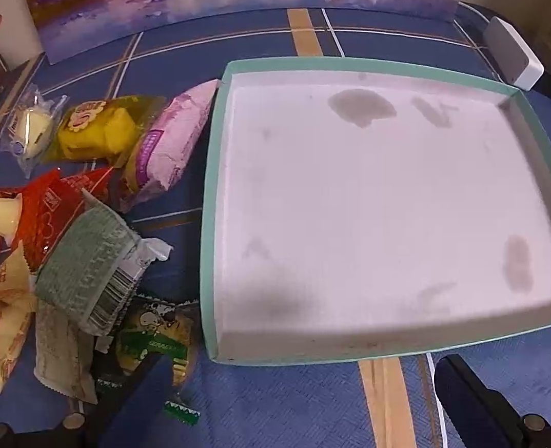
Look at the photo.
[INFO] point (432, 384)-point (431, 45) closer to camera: Point (432, 384).
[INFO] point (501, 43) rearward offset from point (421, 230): 83 mm.
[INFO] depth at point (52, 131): 252 mm.
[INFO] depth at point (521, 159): 229 mm.
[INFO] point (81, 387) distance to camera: 151 mm.
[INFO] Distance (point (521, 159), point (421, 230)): 151 mm.
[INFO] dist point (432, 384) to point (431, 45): 366 mm.
